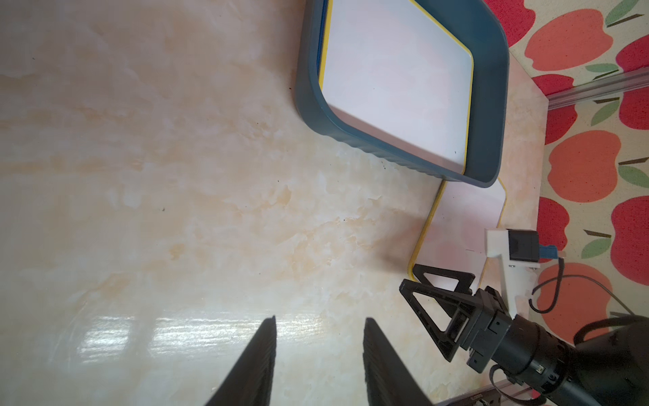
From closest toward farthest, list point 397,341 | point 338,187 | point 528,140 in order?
point 338,187, point 397,341, point 528,140

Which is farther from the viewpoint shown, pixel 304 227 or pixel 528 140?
pixel 528 140

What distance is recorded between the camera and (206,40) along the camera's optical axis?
215 mm

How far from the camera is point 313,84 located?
0.627 ft

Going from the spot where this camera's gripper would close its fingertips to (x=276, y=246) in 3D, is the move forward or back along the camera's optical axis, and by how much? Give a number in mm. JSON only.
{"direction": "forward", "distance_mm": 155}

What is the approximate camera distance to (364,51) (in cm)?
27.6

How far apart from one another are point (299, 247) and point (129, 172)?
0.17m

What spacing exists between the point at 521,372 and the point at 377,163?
0.838 feet

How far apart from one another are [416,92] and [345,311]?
30.0 cm

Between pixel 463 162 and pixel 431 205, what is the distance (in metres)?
0.09

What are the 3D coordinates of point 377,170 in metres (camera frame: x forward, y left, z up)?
(0.323, -0.081, 0.038)

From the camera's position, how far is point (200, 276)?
214mm

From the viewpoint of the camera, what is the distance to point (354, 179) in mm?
302

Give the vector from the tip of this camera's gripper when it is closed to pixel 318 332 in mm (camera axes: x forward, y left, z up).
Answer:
(182, 3, -102)

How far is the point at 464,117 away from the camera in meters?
0.39

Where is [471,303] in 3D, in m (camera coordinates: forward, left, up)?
(0.235, -0.155, -0.101)

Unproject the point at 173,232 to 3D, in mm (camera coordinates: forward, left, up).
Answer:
(203, 132, -28)

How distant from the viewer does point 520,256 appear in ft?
0.75

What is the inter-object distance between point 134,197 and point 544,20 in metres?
0.80

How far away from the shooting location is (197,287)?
0.698 ft

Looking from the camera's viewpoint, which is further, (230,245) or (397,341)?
(397,341)

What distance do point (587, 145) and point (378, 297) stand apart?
0.75 m

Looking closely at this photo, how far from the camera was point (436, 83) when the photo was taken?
0.35 meters

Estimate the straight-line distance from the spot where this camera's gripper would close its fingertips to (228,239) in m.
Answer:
0.16

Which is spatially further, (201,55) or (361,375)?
(361,375)

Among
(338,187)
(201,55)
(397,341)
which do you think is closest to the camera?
(201,55)

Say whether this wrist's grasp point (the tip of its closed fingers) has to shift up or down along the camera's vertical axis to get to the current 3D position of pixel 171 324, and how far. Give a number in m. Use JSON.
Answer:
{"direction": "down", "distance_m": 0.054}
